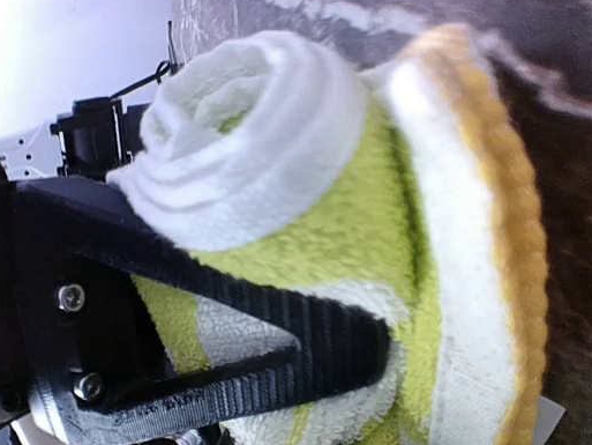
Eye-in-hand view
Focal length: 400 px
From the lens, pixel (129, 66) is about 58.7 cm away.
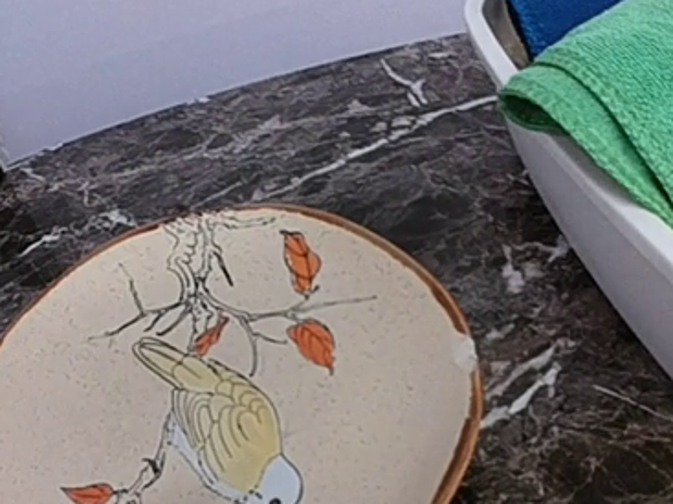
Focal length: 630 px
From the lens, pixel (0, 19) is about 38.9 cm away.
